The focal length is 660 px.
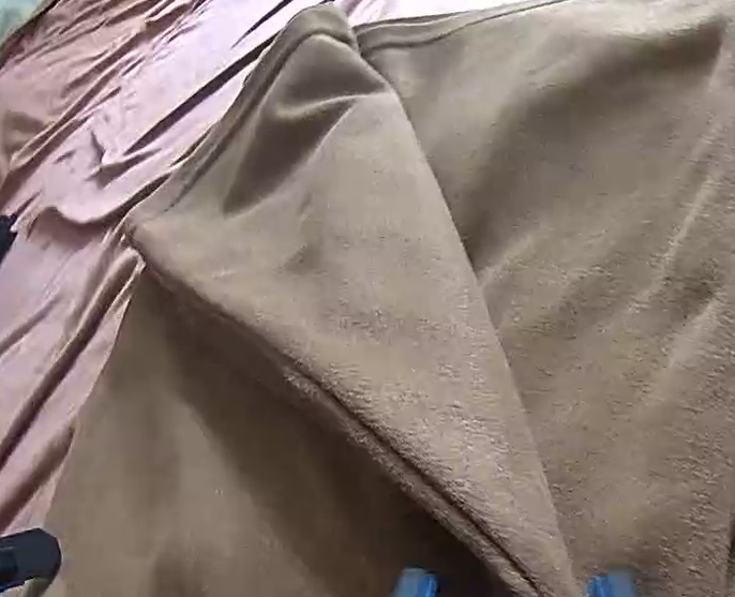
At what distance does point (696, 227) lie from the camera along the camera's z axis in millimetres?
174

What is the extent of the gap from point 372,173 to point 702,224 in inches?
3.92

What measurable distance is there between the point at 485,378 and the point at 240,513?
0.089 meters

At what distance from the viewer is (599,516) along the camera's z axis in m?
0.141

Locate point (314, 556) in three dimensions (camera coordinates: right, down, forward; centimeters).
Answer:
(-1.6, 6.7, 17.6)

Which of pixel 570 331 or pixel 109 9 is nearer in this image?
pixel 570 331

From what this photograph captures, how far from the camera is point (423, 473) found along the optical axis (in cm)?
13.5

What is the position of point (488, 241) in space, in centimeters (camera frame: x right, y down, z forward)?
(3.7, -1.8, 21.5)

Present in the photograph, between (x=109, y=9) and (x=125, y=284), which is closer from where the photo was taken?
(x=125, y=284)

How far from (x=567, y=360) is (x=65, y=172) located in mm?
640

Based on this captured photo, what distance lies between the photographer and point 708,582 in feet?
0.393

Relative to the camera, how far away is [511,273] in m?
0.200

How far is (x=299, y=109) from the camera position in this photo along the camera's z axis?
262 millimetres

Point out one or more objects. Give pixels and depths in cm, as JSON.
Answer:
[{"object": "garment", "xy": [416, 301], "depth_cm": 17.3}]

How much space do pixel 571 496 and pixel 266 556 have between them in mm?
88

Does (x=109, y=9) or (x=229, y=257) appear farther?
(x=109, y=9)

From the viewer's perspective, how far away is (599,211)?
197mm

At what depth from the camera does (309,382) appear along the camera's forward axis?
6.49 inches
